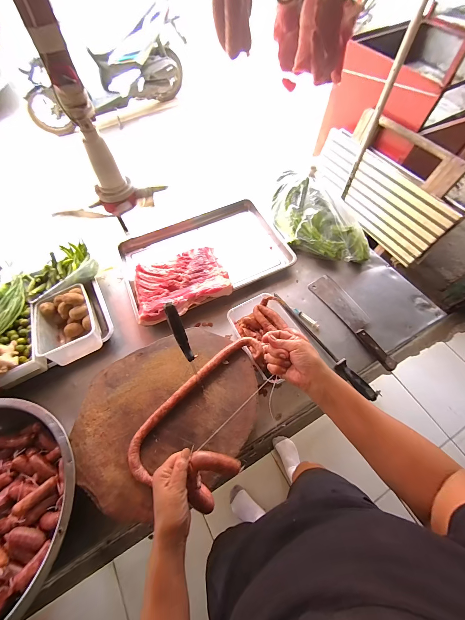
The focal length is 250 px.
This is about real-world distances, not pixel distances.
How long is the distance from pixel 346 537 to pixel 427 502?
0.152 metres

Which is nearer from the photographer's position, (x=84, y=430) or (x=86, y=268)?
(x=84, y=430)

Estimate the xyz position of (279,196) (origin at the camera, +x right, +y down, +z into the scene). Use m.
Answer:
(0.176, -0.422, 0.942)

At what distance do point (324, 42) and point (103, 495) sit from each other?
938 millimetres

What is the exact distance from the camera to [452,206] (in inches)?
43.90

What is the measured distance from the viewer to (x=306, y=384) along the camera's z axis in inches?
16.93

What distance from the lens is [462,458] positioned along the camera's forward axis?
3.782ft

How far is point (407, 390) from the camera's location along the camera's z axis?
129.5cm

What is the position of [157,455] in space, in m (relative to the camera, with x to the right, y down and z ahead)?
(-0.170, 0.327, 0.570)

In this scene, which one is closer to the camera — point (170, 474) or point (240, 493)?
point (170, 474)

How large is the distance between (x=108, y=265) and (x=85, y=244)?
0.320 ft

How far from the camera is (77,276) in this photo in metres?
0.814

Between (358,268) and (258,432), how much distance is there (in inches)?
25.39

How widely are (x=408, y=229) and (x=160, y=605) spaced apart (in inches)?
60.56

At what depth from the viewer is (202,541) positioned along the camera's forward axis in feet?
3.341

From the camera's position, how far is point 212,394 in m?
0.632

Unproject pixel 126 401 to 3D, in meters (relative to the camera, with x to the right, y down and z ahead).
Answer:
(-0.266, 0.230, 0.636)

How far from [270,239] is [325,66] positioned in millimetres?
544

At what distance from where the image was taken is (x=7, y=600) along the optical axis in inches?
18.12

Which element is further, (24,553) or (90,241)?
(90,241)

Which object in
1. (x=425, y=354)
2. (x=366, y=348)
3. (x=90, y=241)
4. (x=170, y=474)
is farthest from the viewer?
(x=425, y=354)

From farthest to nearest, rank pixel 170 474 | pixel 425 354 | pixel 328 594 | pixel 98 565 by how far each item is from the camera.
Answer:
pixel 425 354, pixel 98 565, pixel 170 474, pixel 328 594

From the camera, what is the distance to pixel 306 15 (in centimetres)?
39.0
